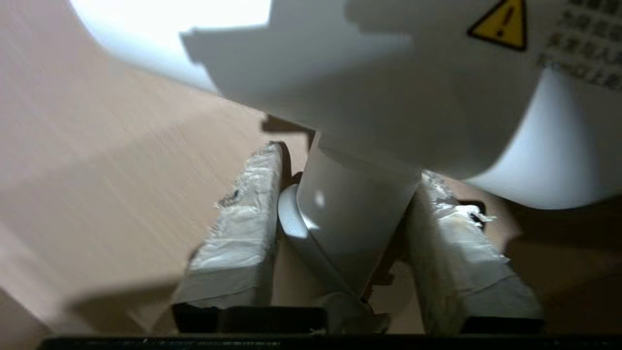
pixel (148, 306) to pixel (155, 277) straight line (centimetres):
1.6
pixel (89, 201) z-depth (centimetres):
14.2
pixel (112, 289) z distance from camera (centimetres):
14.8
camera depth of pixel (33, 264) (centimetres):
14.5
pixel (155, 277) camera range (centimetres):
14.9
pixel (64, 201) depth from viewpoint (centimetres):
13.9
